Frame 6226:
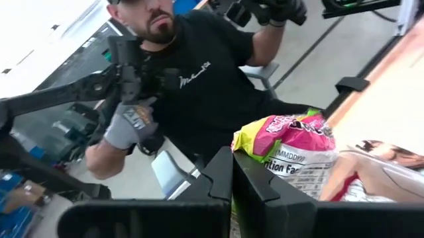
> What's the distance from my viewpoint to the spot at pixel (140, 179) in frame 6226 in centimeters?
About 243 cm.
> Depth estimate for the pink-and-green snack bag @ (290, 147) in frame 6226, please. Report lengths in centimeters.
About 10 cm.
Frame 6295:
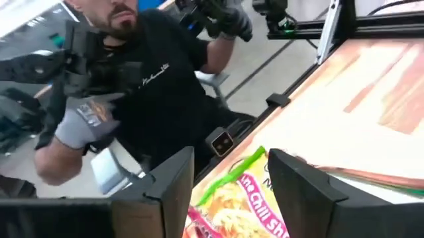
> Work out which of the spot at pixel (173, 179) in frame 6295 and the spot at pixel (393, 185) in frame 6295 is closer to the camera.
The spot at pixel (173, 179) in frame 6295.
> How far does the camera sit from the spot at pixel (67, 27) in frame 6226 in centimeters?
About 242 cm.
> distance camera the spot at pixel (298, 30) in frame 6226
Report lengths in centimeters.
About 270 cm.
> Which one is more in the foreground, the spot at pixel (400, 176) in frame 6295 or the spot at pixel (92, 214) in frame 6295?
The spot at pixel (92, 214) in frame 6295.
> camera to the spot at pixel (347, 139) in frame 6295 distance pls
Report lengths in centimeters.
About 35 cm.
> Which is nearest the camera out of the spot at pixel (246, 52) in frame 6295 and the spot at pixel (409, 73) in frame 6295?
The spot at pixel (409, 73) in frame 6295.
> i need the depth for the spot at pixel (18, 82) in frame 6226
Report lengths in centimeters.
About 240 cm.
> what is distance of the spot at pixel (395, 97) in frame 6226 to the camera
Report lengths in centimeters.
About 36 cm.
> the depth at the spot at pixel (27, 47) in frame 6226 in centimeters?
About 235 cm.
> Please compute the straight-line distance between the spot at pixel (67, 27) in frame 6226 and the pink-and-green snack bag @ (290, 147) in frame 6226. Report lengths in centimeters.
About 306 cm.
